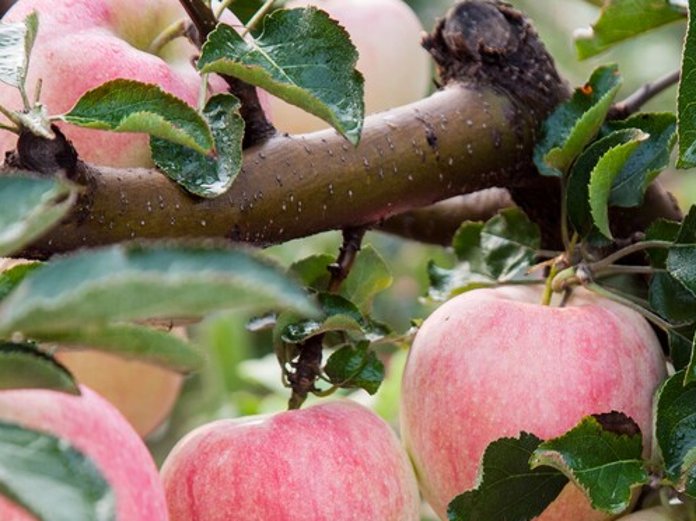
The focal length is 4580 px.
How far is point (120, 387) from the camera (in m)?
1.366
